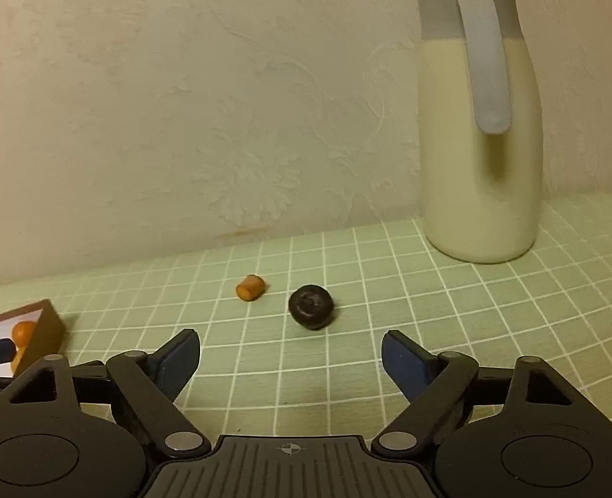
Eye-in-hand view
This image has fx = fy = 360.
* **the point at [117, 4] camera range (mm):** 326
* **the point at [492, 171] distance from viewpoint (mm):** 286
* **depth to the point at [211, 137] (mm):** 421
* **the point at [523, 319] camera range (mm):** 267
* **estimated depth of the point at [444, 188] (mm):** 327
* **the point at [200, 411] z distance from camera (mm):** 254
